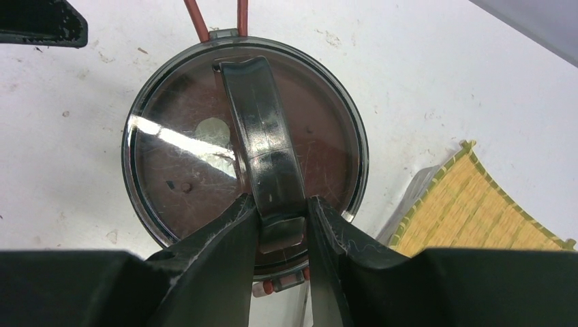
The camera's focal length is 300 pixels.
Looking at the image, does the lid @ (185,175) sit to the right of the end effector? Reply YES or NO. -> NO
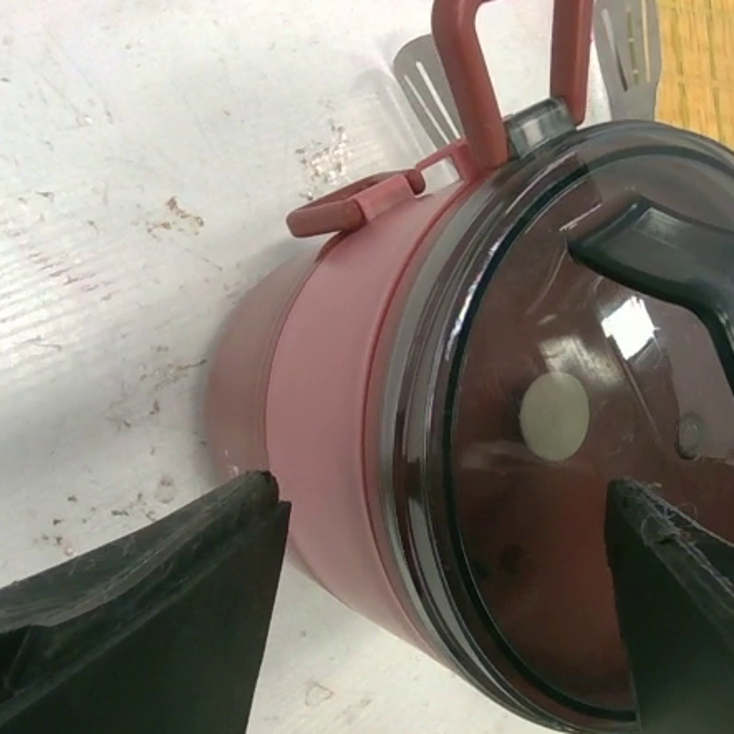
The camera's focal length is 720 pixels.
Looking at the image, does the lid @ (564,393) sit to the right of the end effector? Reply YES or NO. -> YES
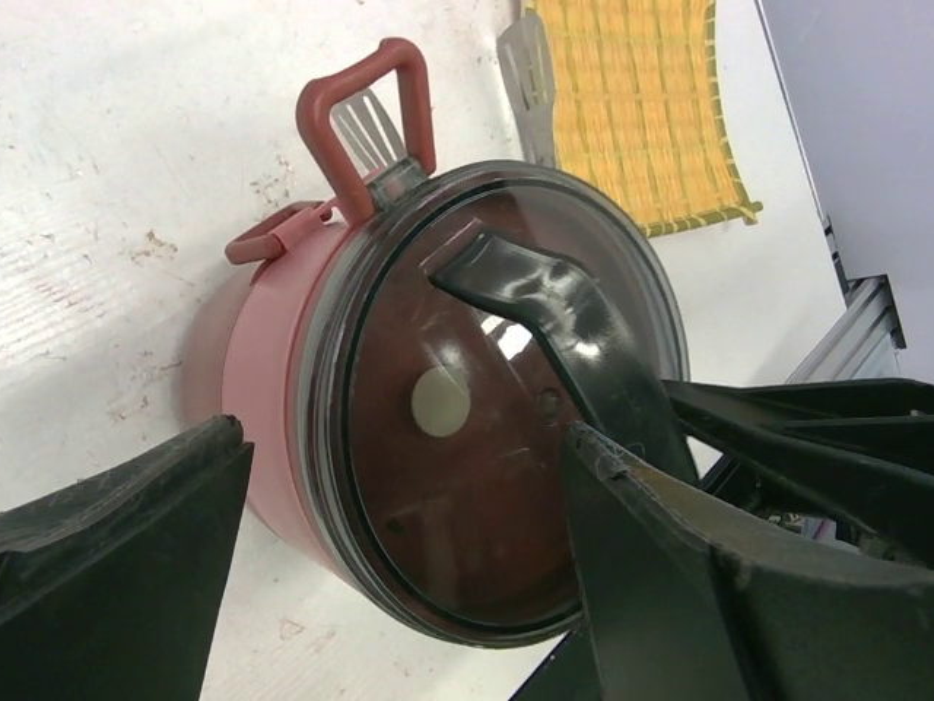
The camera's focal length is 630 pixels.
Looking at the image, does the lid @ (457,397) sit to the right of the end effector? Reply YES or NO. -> YES
